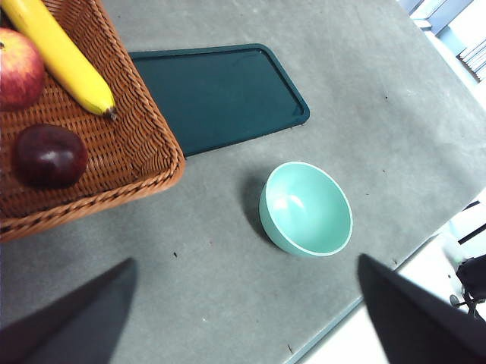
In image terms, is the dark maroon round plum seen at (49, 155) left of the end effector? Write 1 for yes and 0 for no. 1
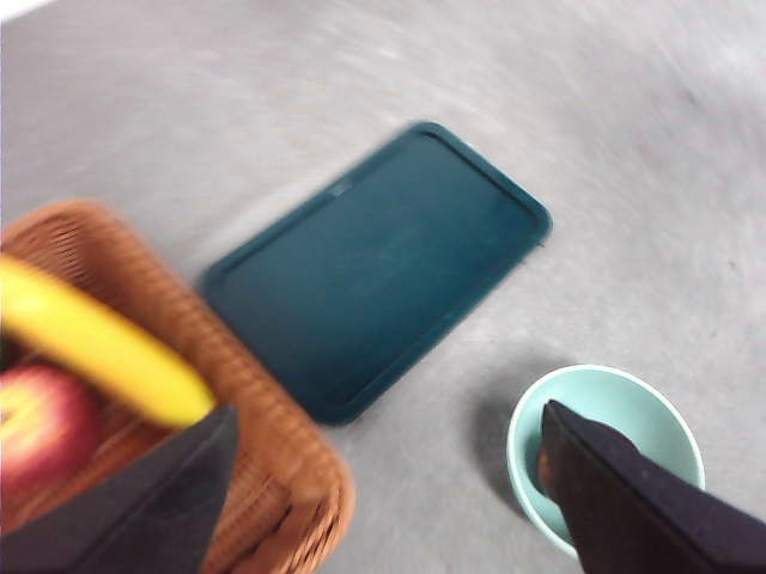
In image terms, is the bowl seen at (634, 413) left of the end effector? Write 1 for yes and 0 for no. 0
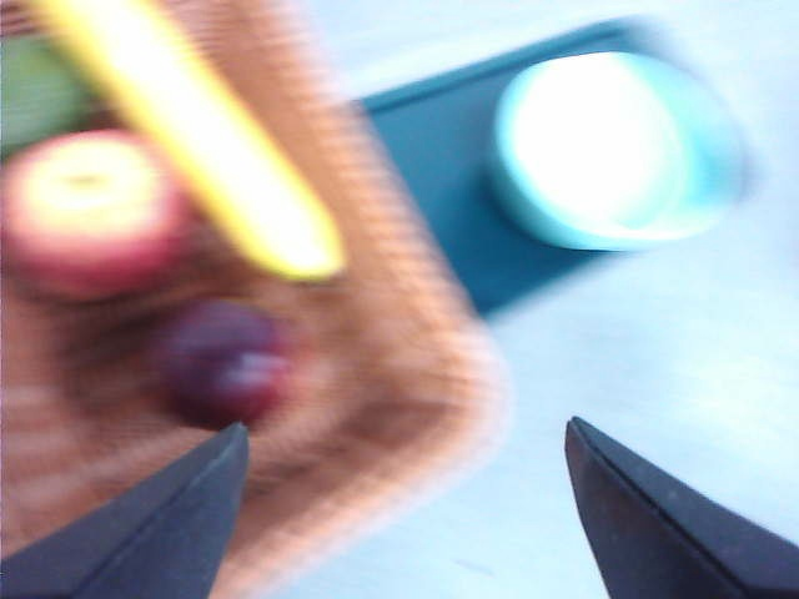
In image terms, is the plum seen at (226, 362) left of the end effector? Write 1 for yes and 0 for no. 1
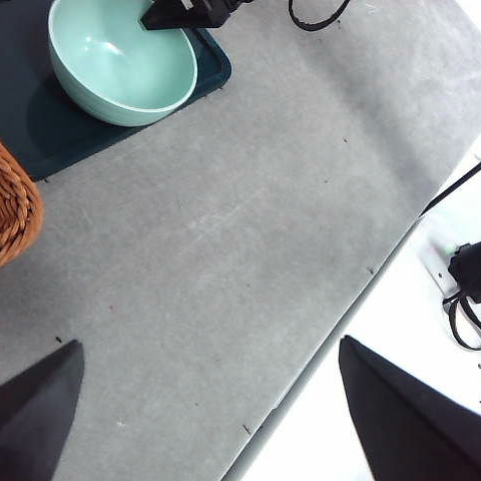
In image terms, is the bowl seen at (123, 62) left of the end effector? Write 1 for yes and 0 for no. 1
